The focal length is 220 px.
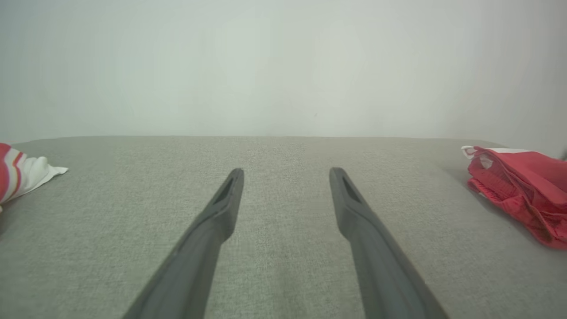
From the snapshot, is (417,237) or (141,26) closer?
(417,237)

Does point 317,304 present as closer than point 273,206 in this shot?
Yes

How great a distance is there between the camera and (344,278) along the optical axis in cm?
16.2

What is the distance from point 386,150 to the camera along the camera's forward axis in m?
0.369

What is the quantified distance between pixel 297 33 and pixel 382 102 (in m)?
0.289

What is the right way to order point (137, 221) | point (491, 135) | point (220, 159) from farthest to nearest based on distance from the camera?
point (491, 135), point (220, 159), point (137, 221)

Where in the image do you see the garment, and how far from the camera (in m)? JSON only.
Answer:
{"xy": [522, 191], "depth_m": 0.224}

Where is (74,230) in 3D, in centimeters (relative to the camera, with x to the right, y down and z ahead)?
(-17.6, 5.1, 17.0)

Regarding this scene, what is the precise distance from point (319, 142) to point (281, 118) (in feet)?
0.655

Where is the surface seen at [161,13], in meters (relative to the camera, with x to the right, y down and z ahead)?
(-0.233, -0.295, 0.389)

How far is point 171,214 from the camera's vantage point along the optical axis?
0.637ft

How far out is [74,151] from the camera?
27.9 cm

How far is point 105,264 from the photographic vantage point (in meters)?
0.150

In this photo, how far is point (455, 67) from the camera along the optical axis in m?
0.565

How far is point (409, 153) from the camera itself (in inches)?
14.58

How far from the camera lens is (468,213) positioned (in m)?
0.240

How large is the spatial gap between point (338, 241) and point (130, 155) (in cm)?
27.9

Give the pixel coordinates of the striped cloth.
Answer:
(20,174)

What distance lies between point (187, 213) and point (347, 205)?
16.3cm
